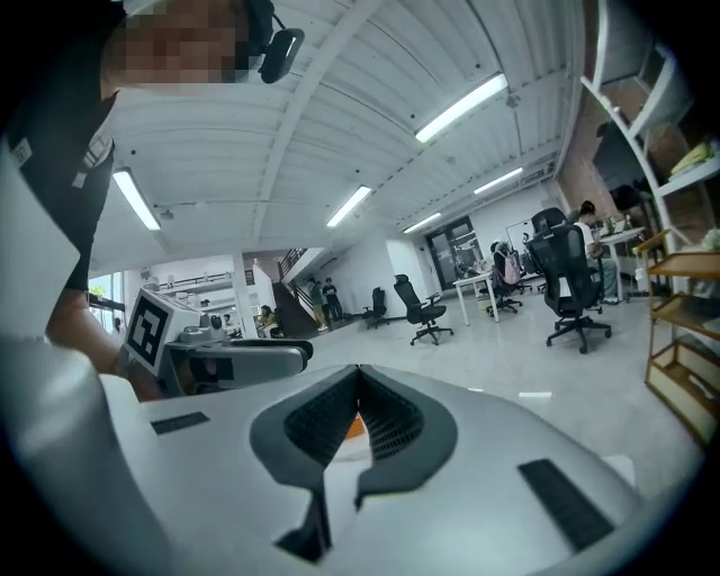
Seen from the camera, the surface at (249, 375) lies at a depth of 0.12 m.
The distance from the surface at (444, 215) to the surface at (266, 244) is 4.96 m.
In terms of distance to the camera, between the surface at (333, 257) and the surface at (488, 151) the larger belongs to the surface at (333, 257).
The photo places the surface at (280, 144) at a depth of 1.45 m.
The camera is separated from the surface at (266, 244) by 3.62 m.
